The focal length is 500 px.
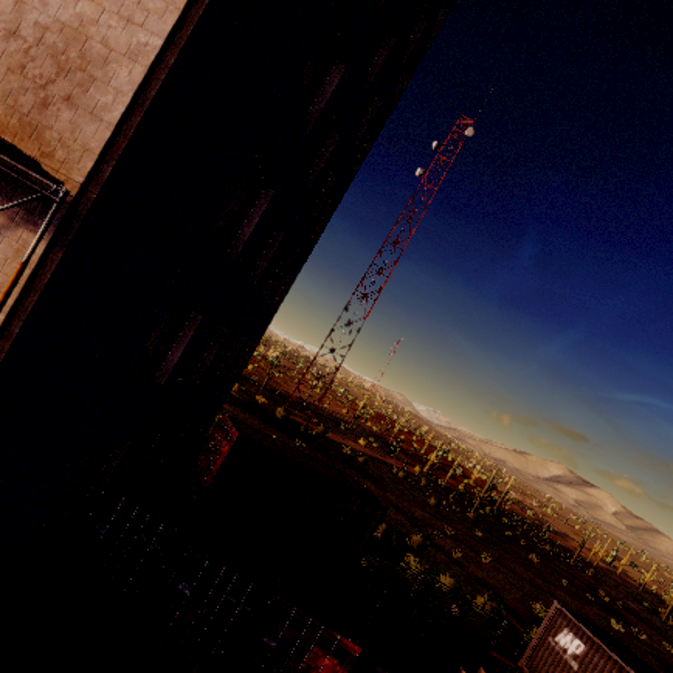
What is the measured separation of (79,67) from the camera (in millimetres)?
6109

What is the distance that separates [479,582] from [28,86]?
57.7 meters

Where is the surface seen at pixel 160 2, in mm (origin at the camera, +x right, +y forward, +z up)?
(-2256, 6213, 4215)

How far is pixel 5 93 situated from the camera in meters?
6.04

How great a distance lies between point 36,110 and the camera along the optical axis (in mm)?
6042

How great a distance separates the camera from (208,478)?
1488 centimetres

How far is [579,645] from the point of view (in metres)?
16.3

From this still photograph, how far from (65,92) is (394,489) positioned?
76.6m

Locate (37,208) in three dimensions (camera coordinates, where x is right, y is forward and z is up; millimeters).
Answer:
(-3792, 5940, 1612)

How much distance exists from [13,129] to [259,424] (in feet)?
200

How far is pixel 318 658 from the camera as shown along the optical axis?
12116 mm

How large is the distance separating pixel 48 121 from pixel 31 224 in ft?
4.37

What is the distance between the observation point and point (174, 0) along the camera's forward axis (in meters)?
6.22

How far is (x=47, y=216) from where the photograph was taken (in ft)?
19.5

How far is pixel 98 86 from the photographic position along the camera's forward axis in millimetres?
6098

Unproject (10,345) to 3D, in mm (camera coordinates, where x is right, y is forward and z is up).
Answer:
(-4208, 5934, -115)

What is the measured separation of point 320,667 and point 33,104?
1322 cm

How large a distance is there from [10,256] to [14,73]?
2.38m
